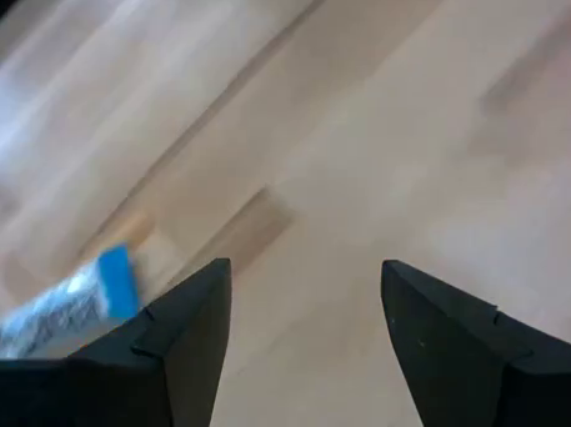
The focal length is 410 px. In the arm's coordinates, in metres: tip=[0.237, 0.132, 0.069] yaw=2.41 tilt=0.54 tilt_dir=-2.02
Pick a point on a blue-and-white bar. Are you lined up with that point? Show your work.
Blue-and-white bar: at (55, 309)
Where the gripper would land: (322, 276)
Gap right in the image: about -0.128 m
Gap up in the image: about -0.016 m
Image right, in the arm's axes = (cos(yaw), sin(yaw)) = (cos(2.41), sin(2.41)) = (-0.744, 0.668)
Image up, in the arm's axes = (-sin(yaw), cos(yaw)) = (-0.668, -0.744)
Move = gap right * image right + gap up * image up = -0.128 * (-0.744, 0.668) + (-0.016) * (-0.668, -0.744) = (0.106, -0.074) m
Goal = tip + move = (0.237, 0.132) + (0.106, -0.074) = (0.343, 0.058) m
Length of the move = sqrt(0.106^2 + (-0.074)^2) = 0.129 m
Lined up (within 0.02 m)? 0.129 >= 0.02, so no
